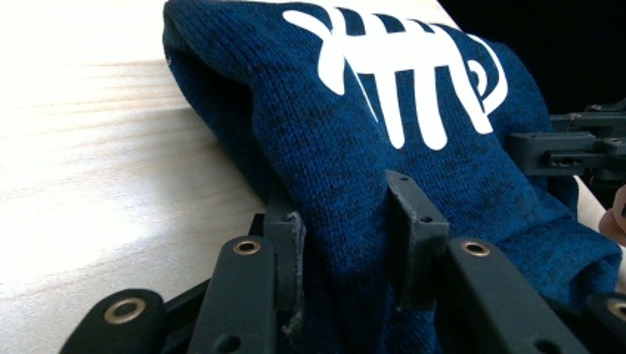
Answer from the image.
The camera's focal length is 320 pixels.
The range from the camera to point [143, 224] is 4 in.
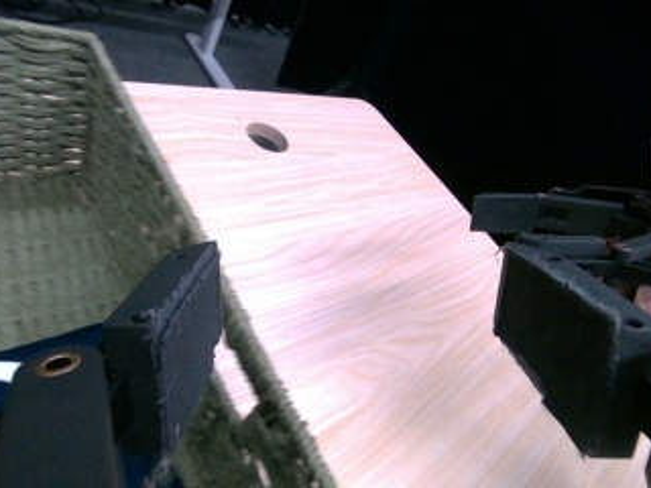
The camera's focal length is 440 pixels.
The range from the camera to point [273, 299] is 14 in.
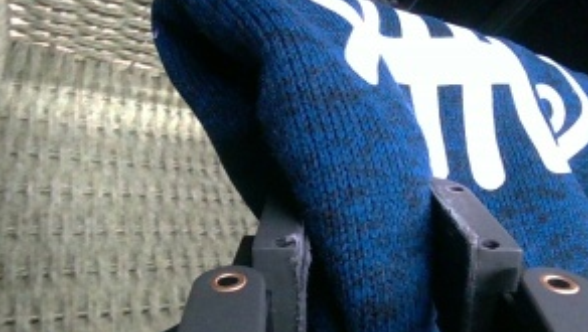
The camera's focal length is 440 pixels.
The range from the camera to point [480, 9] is 66 in.
